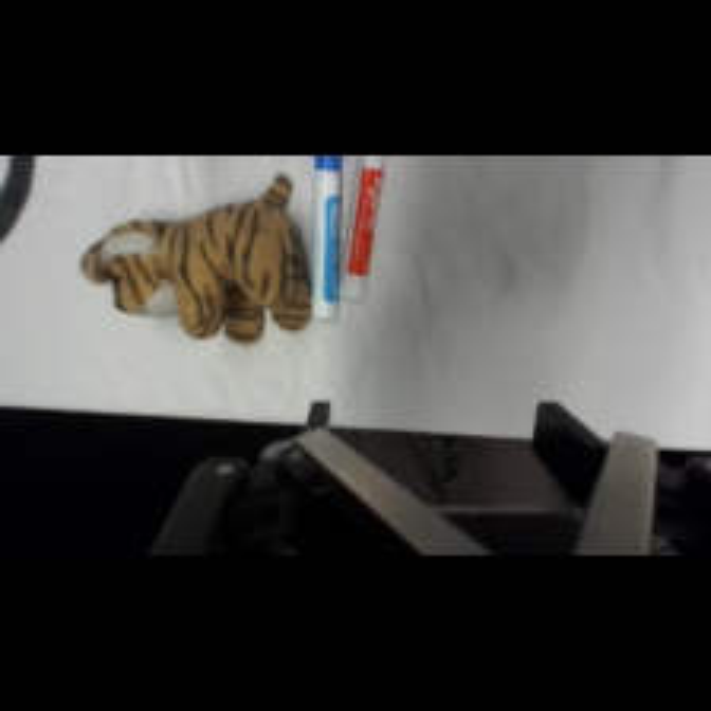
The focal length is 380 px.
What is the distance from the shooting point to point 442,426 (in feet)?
1.011

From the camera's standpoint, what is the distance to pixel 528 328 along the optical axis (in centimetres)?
27.4

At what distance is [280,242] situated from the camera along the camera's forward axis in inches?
8.34

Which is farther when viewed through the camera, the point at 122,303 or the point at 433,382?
the point at 433,382

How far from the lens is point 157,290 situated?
0.237m

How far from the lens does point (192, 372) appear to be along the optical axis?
311 millimetres

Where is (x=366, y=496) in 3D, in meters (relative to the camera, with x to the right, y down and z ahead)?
(0.002, 0.030, 0.083)

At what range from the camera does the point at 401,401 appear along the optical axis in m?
0.303

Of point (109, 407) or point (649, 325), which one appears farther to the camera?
point (109, 407)

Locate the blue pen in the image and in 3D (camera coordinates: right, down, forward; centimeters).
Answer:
(328,236), at (-1.9, -8.4, 25.8)

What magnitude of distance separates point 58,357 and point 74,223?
0.370 feet

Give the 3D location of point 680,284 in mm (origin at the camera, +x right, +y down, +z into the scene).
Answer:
(214, -51, 254)

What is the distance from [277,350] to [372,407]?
8.8 cm

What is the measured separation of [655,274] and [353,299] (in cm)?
20.1

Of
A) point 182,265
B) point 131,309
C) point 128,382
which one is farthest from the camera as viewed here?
point 128,382

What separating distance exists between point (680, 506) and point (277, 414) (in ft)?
0.865

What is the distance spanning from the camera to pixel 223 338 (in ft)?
0.976

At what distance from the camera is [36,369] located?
1.059 feet
